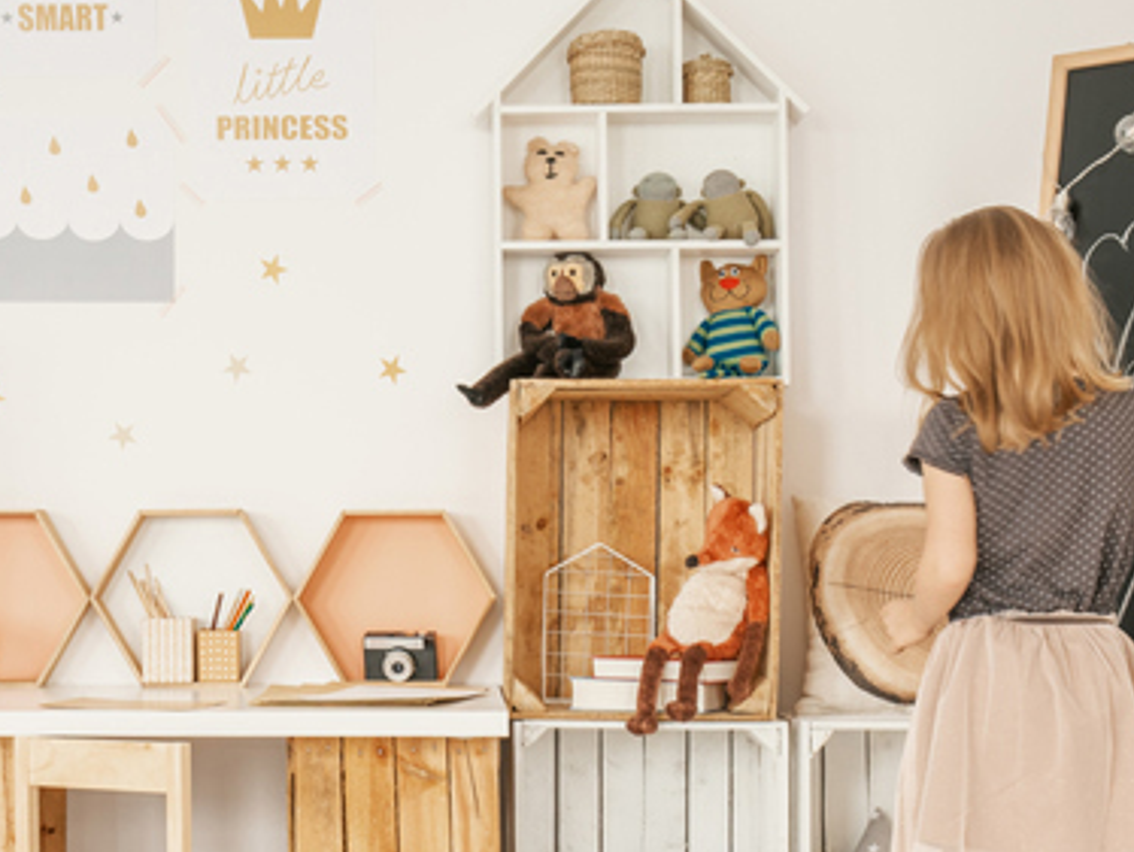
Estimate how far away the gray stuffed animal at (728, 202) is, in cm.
293.6
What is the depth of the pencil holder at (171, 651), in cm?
296.9
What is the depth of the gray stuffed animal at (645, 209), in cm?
294.3
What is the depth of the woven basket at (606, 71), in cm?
291.6
